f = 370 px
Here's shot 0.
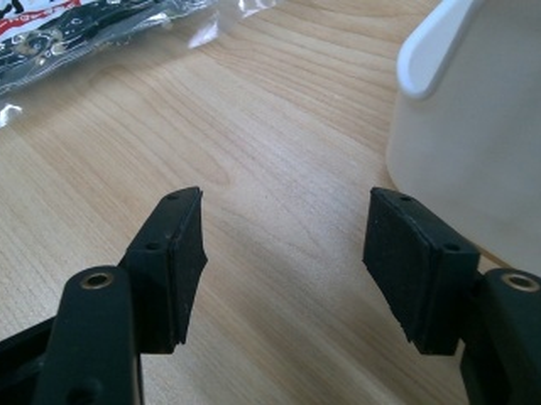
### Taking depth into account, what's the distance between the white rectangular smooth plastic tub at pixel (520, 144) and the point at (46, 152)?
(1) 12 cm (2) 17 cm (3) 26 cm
2

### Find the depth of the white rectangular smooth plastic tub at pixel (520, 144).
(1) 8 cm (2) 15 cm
1

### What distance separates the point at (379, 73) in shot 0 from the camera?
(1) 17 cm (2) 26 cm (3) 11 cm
1

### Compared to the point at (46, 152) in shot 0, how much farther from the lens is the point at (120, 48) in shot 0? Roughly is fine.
3 cm

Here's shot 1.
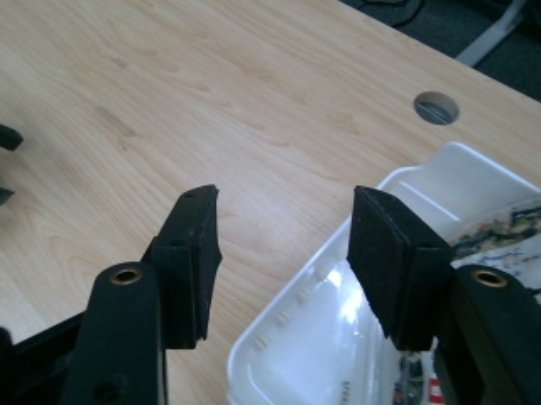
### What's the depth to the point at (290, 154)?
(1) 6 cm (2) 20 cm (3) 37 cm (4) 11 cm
3

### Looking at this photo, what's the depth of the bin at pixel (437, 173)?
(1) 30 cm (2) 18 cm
1

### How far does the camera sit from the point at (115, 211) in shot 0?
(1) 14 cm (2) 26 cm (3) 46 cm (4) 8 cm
1

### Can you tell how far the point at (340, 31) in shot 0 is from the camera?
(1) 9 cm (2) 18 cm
2

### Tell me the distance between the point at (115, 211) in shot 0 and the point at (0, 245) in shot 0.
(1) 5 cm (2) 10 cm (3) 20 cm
1

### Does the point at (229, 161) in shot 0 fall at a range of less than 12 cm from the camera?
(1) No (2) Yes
1

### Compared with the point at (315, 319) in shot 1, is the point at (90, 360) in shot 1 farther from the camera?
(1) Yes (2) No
2

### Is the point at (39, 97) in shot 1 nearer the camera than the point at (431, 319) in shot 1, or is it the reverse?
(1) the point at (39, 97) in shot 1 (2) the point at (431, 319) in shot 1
2

